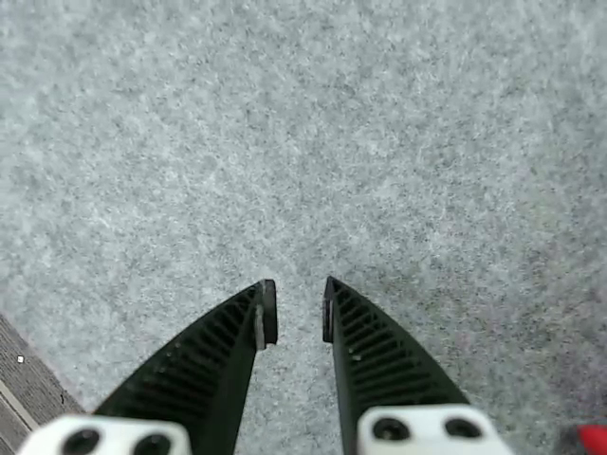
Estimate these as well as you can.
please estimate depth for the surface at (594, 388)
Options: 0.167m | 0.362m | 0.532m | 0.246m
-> 0.167m
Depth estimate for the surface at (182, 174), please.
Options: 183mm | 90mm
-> 183mm
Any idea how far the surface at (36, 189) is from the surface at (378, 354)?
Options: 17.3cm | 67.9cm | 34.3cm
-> 17.3cm
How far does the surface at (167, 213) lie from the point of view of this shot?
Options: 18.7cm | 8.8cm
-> 18.7cm
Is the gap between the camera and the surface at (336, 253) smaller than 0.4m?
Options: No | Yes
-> Yes
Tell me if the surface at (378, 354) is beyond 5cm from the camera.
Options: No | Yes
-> Yes
